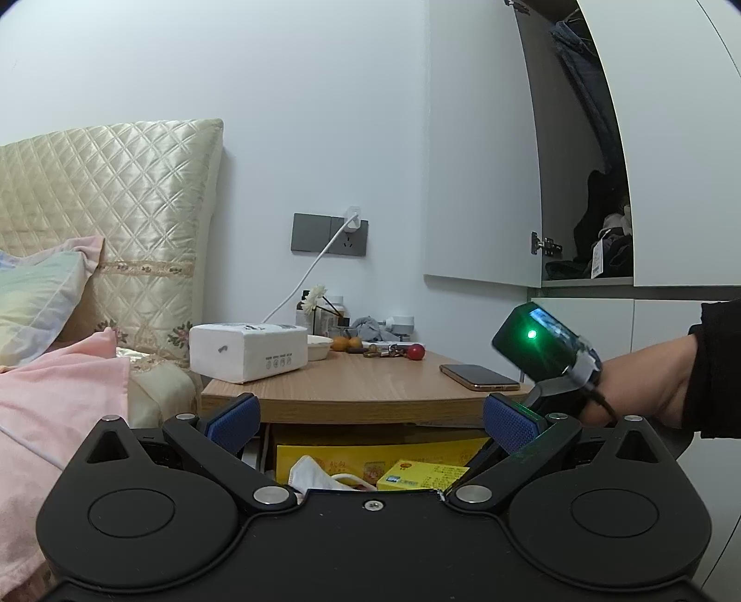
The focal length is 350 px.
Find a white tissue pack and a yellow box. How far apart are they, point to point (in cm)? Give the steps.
White tissue pack: at (225, 352), depth ≈ 33.8 cm
Yellow box: at (407, 473), depth ≈ 31.0 cm
Offset across the image ≈ 22.2 cm
Depth offset = 33.8 − 31.0 = 2.8 cm
Distance = √(offset across the image² + depth offset²) = √(22.2² + 2.8²) = 22.4 cm
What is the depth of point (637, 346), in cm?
53.2
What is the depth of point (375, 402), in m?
0.33
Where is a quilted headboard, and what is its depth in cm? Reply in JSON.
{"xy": [137, 184], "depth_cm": 52.7}
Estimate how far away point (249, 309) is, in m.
0.72
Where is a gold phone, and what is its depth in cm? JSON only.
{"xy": [474, 377], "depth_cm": 42.7}
